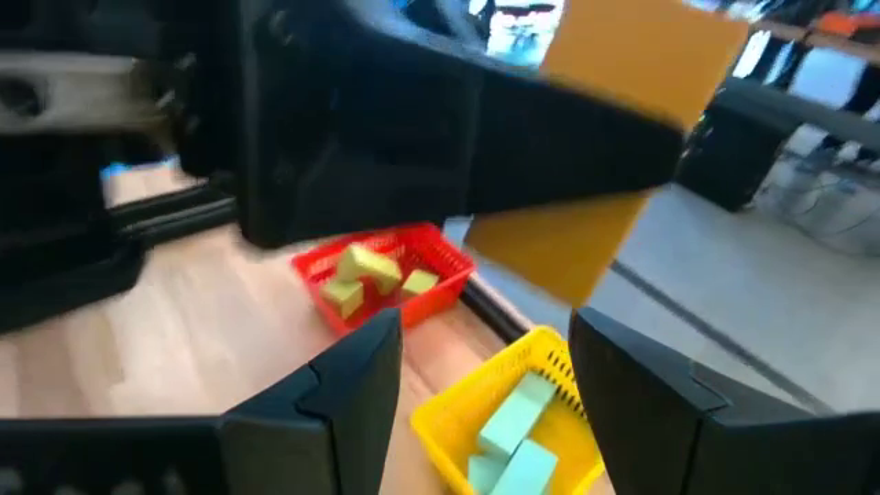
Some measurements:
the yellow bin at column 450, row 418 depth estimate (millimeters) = 358
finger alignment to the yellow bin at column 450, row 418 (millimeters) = left: 10 / down: 198
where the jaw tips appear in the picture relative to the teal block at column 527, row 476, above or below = above
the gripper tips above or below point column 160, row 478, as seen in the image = above
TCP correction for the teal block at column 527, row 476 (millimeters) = right: 47 / down: 218
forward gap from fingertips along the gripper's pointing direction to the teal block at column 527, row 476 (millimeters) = 153
